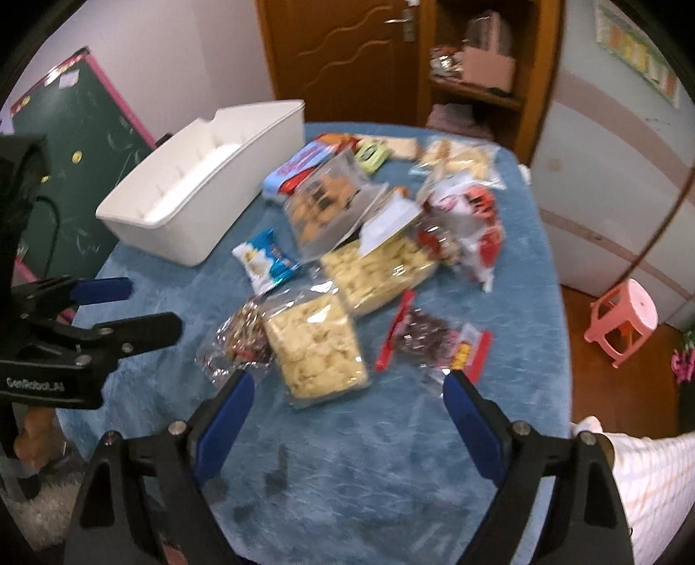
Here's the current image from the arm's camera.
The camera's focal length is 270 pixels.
Input: the spot at x=511, y=240 or the spot at x=527, y=310 nearer to camera
Output: The spot at x=527, y=310
Input: Which is closer to the camera if you compare the spot at x=521, y=383 and the spot at x=285, y=121?
Output: The spot at x=521, y=383
Input: What distance is the spot at x=180, y=289 from the camera at, in metres?
Output: ~0.265 m
Input: Which sits in front relative to the camera, the spot at x=539, y=180 or the spot at x=503, y=188?
Output: The spot at x=503, y=188
Input: Estimate the real-world distance between the spot at x=511, y=240 and the spot at x=285, y=121. Answer in metres.
Output: ~0.348 m
